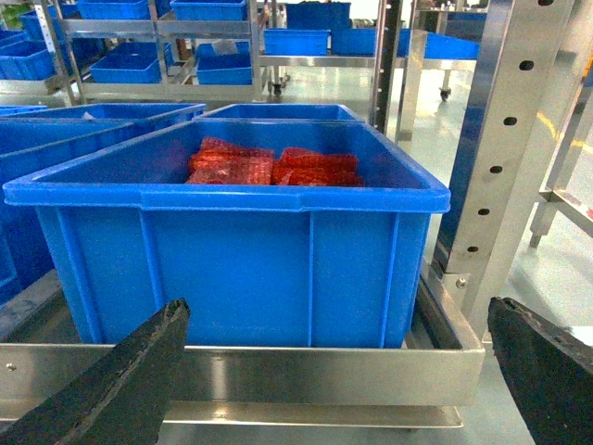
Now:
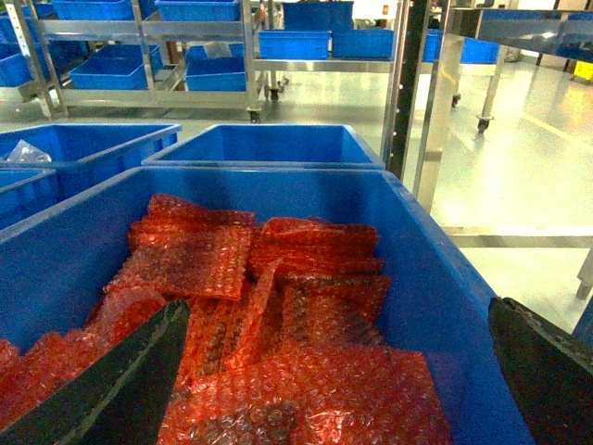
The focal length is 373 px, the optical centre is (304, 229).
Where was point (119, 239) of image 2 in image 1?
[183, 165]
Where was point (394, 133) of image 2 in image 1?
[377, 107]
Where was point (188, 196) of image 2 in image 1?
[228, 139]
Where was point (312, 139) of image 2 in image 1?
[313, 115]
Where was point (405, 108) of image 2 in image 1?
[385, 86]
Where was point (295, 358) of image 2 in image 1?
hidden
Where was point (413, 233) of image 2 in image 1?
[375, 145]
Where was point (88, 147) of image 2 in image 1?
hidden
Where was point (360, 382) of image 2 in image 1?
hidden
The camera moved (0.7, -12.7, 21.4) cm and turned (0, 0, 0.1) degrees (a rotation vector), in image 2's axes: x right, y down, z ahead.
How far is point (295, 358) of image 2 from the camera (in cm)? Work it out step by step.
Same point in image 1: hidden, so can't triangulate
Depth by eye ≈ 25.6 cm
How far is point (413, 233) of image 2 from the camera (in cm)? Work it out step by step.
Same point in image 1: (375, 145)
Lens distortion: small
Without the rotation = (375, 145) rotated by (0, 0, -0.1) degrees = (375, 145)
Disparity in y = 145 - 233 = -88 px
Pixels from centre = 145 - 229 = -84 px
Depth = (focal length · move down - pixels from centre · move ahead) / disparity = (373 · (-12.7) - (-84) · 21.4) / (-88) = (-4737.1 - (-1797.6)) / (-88) = -2939.5 / (-88) = 33.4 cm
